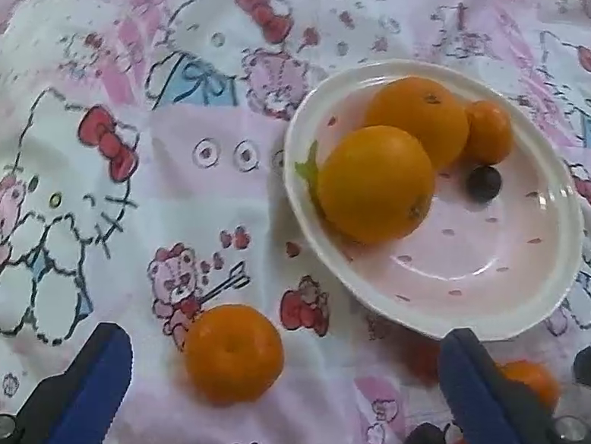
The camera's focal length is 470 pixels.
<question>Ignore everything else; how wide is the mandarin?</question>
<answer>About 45 mm, judging by the image.</answer>
<question>Guess how far the mandarin is from the lens.</question>
<answer>Approximately 192 mm.</answer>
<question>What's the depth of the dark grape in this frame?</question>
<answer>Close to 288 mm.</answer>
